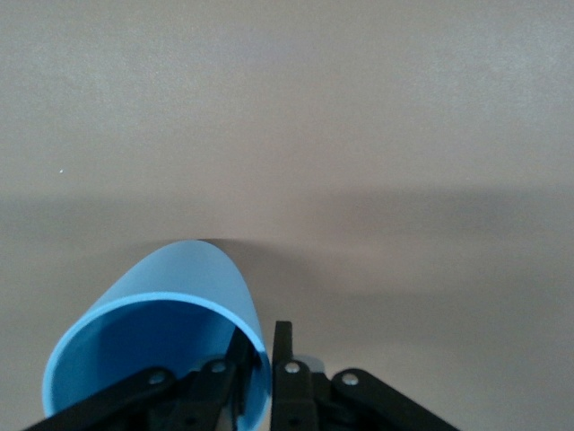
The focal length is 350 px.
Q1. Out of pixel (221,172) and pixel (30,415), which one is the farther away?
A1. pixel (30,415)

Q2. How far does the camera sit from pixel (254,294) (cm)?
A2. around 22.9cm

Q3. Pixel (378,373) — depth (cm)?
A3. around 24.0cm

Q4. For this image, determine the depth of pixel (449,206). Answer in cm.
A4. around 21.4cm

Q5. What distance separates pixel (275,265) from the camera (cm)?
A5. around 22.4cm

